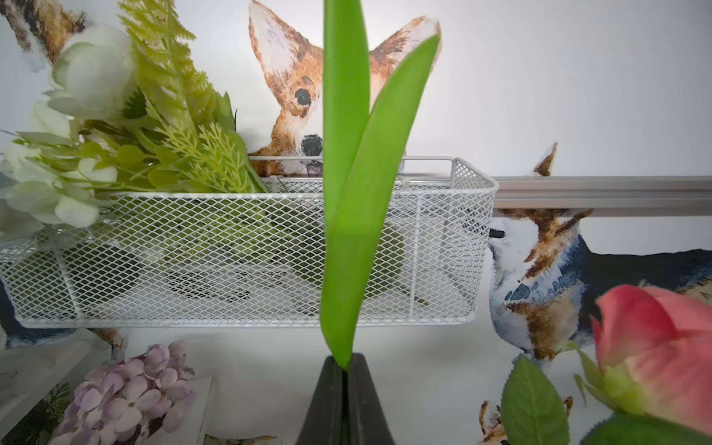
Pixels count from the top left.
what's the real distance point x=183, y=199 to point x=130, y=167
Around 34 millimeters.
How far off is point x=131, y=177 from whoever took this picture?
Around 159 millimeters.
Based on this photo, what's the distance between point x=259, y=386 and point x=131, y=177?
Around 352 millimeters.
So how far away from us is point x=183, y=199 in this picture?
Around 170 millimeters.
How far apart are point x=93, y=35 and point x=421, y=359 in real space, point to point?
Around 447 millimeters.
